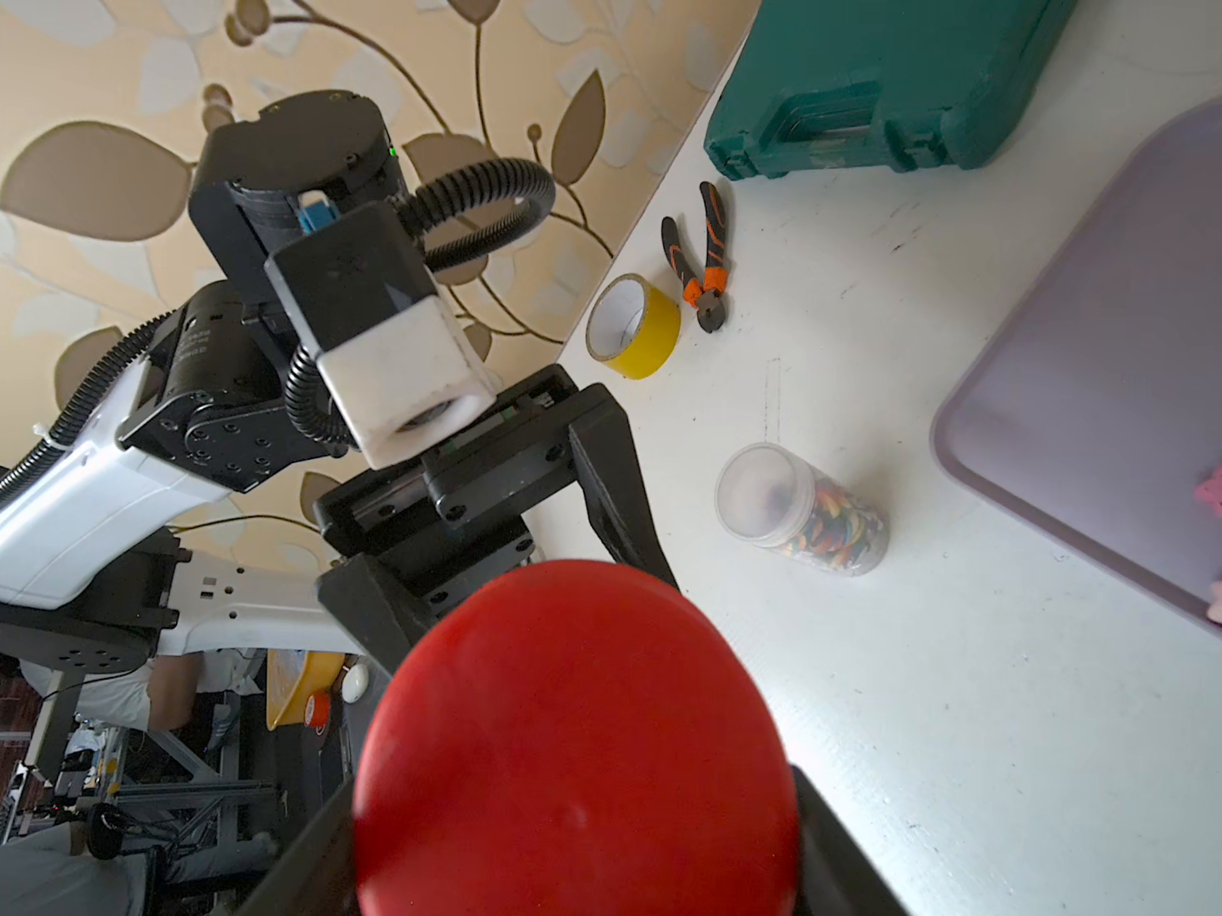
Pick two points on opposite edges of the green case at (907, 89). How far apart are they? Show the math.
Physical span ≈ 23.4 cm
Edge pixels: (724, 89), (1032, 89)
Apparent span = 1032 - 724 = 308 px
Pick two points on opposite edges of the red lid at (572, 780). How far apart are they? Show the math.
Physical span ≈ 6.7 cm
Edge pixels: (356, 780), (790, 780)
Apparent span = 790 - 356 = 434 px
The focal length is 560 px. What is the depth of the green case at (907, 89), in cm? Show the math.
Distance from the camera = focal length × physical span / apparent span = 560 × 23.4 / 308 = 42.5 cm
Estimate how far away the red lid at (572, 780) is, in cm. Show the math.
Distance from the camera = focal length × physical span / apparent span = 560 × 6.7 / 434 = 8.6 cm
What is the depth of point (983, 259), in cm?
36.4
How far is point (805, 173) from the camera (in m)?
0.491
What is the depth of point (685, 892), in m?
0.080
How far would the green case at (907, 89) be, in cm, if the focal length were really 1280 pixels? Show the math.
Distance from the camera = focal length × physical span / apparent span = 1280 × 23.4 / 308 = 97.2 cm
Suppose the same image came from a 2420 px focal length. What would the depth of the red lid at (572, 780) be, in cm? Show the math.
Distance from the camera = focal length × physical span / apparent span = 2420 × 6.7 / 434 = 37.4 cm
